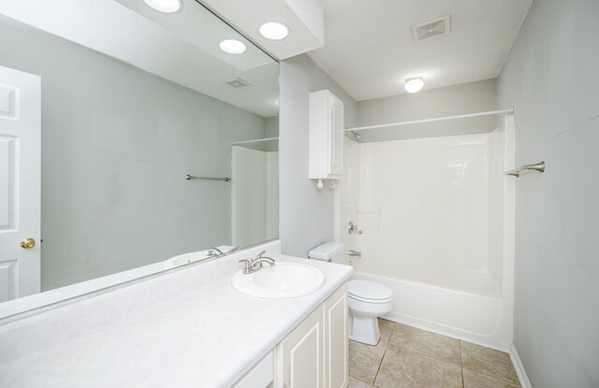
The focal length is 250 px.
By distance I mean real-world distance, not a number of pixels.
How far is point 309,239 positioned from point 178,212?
1204 mm

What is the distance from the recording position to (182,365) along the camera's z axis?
66 cm

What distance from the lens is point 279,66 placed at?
1.77 meters

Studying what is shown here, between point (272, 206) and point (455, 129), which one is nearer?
point (272, 206)

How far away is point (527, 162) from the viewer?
162 centimetres

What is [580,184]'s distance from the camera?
3.29 feet

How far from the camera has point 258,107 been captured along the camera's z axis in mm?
1645

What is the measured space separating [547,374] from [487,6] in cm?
212

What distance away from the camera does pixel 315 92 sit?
6.86 ft

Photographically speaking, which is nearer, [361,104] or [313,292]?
[313,292]

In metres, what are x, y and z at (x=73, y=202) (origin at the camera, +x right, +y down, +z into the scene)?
(-0.75, 0.03, 0.83)

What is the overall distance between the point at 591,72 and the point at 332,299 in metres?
1.40

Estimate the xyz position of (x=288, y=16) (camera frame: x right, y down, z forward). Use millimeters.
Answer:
(-55, -916, 1284)

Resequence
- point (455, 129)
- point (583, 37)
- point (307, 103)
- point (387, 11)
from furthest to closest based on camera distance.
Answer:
point (455, 129)
point (307, 103)
point (387, 11)
point (583, 37)

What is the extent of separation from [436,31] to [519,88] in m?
0.72

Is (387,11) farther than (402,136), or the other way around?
(402,136)

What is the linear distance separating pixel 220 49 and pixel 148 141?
0.73 m

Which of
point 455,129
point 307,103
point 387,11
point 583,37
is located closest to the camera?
point 583,37

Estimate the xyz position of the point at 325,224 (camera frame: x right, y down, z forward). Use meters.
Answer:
(0.25, 0.30, 2.41)

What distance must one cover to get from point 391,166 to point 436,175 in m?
0.48

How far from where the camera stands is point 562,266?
1.16 meters

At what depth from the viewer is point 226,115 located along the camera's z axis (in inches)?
55.5

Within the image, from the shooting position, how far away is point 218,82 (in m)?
1.37
